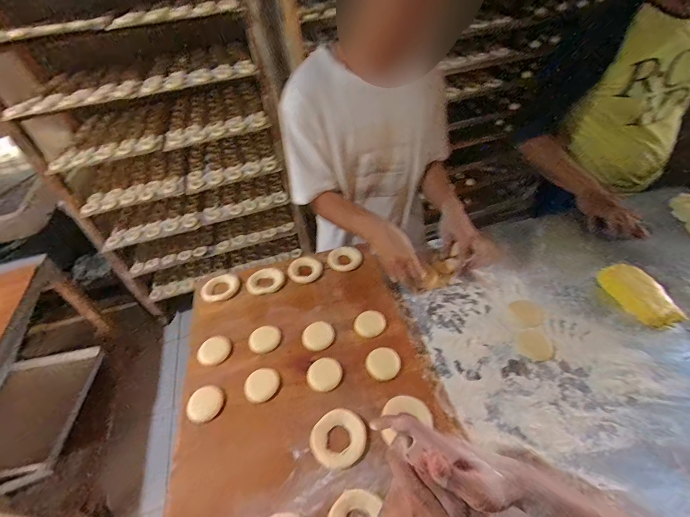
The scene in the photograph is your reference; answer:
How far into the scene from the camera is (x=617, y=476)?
0.477 metres

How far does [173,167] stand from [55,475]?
4.397 ft

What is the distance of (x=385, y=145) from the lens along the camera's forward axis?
83.0 centimetres

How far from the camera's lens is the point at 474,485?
0.313 meters

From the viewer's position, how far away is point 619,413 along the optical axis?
54.2 cm

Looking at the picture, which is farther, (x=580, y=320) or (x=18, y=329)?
(x=18, y=329)

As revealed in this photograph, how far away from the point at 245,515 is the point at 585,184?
113.4 cm

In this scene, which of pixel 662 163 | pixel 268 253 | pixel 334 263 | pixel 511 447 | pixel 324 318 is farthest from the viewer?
pixel 268 253

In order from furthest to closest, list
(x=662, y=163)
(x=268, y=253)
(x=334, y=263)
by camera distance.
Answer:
1. (x=268, y=253)
2. (x=662, y=163)
3. (x=334, y=263)

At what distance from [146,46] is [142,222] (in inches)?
29.34

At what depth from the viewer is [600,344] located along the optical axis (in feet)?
2.056

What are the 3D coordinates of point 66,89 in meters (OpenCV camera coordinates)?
(-1.167, -0.706, 1.368)

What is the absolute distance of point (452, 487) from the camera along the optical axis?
1.029 feet

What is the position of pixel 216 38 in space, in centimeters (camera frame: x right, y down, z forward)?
(-52.0, -89.3, 132.7)

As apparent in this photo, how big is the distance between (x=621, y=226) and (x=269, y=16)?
126.2cm

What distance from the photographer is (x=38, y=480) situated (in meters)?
1.216

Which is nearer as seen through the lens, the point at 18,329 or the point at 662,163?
the point at 662,163

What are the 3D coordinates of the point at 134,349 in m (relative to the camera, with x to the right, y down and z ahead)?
(-1.156, 0.497, 1.794)

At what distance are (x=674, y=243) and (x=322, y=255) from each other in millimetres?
834

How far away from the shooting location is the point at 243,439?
53.4 cm

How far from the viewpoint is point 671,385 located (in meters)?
0.561

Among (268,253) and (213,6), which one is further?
(268,253)

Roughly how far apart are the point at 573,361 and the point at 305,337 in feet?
1.667
